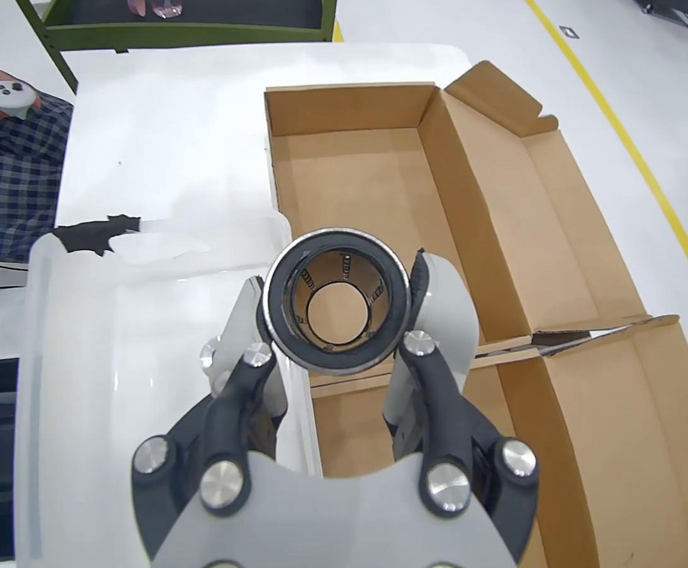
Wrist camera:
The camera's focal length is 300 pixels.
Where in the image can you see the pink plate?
no pink plate visible
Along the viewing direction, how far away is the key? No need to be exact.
not in the image
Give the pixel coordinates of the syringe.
syringe not visible
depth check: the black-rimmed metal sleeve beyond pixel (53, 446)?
nope
